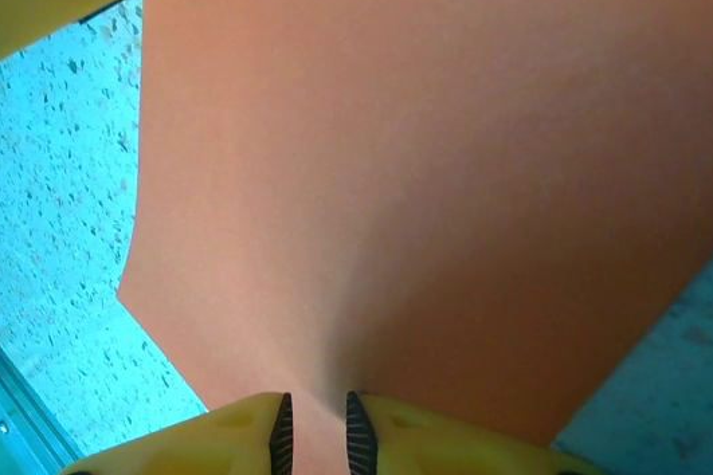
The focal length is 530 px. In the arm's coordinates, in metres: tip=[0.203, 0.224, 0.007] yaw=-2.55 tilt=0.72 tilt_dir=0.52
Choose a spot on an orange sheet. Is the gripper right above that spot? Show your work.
Orange sheet: at (443, 120)
Spot straight below the gripper: (339, 404)
Error right in the image ≈ 0.017 m
Error up in the image ≈ 0.055 m
Image right, in the arm's axes = (cos(yaw), sin(yaw)) = (cos(-2.55), sin(-2.55)) = (-0.830, -0.558)
Image up, in the arm's axes = (-sin(yaw), cos(yaw)) = (0.558, -0.830)
Move = error right × image right + error up × image up = 0.017 × (-0.830, -0.558) + 0.055 × (0.558, -0.830) = (0.017, -0.055) m
New position = tip + move = (0.203, 0.224) + (0.017, -0.055) = (0.220, 0.169) m
Length of the move = √(0.017² + (-0.055)²) = 0.058 m
Lined up (within 0.02 m)? 0.058 ≥ 0.02, so no
